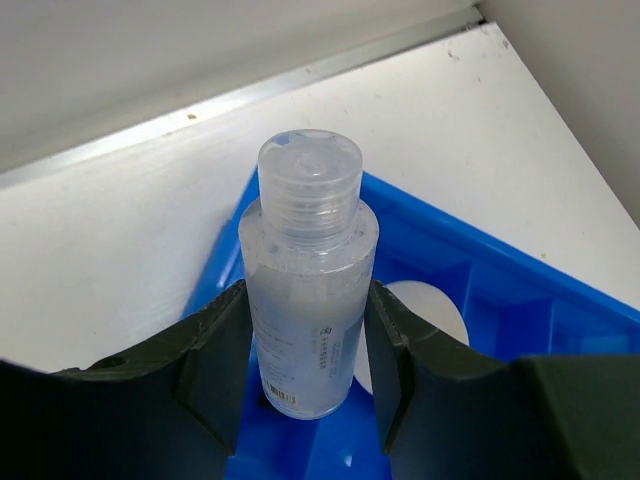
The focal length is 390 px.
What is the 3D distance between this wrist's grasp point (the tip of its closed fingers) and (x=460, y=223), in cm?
15.8

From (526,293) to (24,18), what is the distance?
368 millimetres

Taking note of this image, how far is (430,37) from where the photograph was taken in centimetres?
46.3

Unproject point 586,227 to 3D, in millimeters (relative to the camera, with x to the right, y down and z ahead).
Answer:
(304, -21, 446)

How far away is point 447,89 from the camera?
43.1 centimetres

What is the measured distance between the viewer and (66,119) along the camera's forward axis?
0.264m

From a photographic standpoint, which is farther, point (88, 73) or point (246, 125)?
point (246, 125)

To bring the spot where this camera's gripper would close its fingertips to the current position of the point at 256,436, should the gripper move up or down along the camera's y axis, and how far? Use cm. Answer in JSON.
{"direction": "down", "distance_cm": 11.0}

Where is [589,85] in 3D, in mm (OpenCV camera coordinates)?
(332, -199, 481)

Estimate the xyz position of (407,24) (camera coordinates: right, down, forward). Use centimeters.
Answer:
(9.9, -25.7, 45.2)

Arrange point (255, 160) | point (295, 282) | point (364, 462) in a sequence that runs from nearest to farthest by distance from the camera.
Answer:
point (295, 282), point (364, 462), point (255, 160)

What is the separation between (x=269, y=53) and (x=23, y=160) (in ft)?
0.691

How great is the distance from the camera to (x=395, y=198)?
0.832ft

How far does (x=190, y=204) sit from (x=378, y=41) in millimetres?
283

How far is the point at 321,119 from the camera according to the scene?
1.177 ft

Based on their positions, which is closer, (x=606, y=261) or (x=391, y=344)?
(x=391, y=344)

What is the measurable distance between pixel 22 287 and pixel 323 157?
0.238m

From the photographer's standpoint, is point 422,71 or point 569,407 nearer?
point 569,407

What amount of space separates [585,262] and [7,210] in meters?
0.527

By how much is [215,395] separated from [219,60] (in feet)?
0.948

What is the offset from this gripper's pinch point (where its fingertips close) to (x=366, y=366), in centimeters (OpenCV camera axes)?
(3.6, 6.8, 12.3)

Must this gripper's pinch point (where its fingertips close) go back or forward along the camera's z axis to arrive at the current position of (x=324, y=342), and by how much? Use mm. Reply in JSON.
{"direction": "back", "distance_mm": 21}

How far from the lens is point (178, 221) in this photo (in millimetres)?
286

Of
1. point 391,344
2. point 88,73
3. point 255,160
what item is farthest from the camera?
point 255,160

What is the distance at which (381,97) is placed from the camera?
0.393 m

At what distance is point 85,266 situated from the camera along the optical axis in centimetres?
25.7

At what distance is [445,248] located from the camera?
288 millimetres
